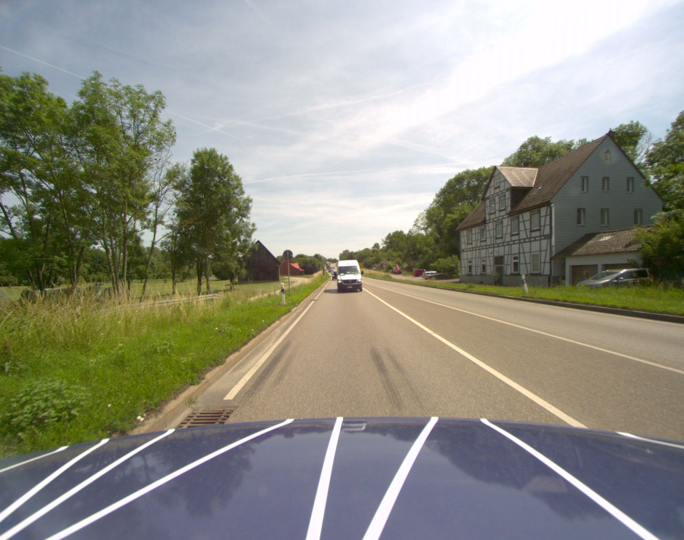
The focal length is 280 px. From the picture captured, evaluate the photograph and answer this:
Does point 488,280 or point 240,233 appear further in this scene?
point 488,280

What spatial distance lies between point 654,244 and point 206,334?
26.3 metres

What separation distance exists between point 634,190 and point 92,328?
40.2 m

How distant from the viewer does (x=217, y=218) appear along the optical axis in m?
23.8

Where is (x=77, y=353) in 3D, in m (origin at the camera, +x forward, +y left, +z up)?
(4.49, 4.30, -1.36)

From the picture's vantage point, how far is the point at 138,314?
6147 mm

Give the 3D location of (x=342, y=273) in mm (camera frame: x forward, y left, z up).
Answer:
(24491, 40, -337)

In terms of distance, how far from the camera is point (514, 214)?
103 ft

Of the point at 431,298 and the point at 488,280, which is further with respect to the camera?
the point at 488,280

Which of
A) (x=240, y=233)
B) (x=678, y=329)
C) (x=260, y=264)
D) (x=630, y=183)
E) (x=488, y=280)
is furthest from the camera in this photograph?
(x=260, y=264)

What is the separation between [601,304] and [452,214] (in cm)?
6344

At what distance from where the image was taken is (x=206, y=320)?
8.65 m

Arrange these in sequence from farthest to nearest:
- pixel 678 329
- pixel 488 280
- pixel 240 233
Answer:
1. pixel 488 280
2. pixel 240 233
3. pixel 678 329

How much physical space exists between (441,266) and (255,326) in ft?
164

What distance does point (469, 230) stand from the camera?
40.0 meters

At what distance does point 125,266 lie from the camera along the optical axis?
16.5m

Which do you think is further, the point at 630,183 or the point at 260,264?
the point at 260,264

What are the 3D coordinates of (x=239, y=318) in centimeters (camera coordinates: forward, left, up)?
(950, 352, -165)

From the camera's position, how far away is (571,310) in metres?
10.2

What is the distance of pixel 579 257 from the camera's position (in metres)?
24.0

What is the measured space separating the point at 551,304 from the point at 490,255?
26.6 meters

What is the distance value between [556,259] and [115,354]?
32.3 meters

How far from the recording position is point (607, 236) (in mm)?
24118
